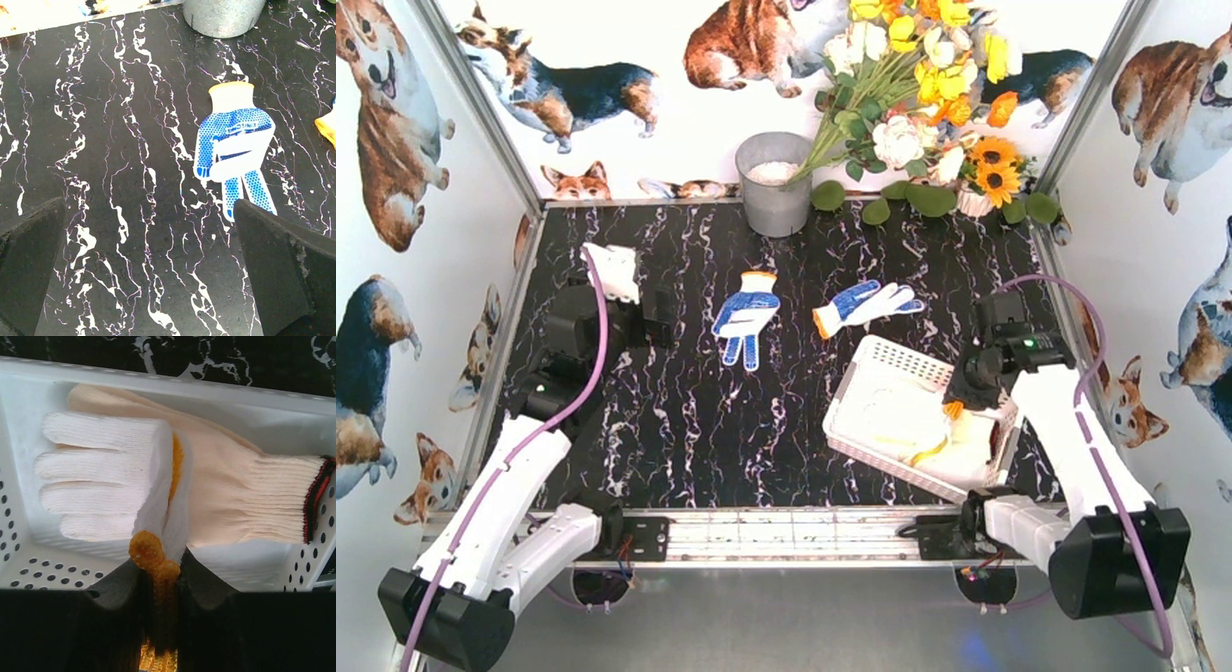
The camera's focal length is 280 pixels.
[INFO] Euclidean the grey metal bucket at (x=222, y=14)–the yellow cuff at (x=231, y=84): 12.0 cm.
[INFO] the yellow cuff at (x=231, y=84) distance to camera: 44.8 cm.
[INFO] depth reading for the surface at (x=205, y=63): 48.2 cm.
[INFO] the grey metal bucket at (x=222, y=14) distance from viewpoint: 45.6 cm.
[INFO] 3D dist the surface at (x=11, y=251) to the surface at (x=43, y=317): 30.9 cm.
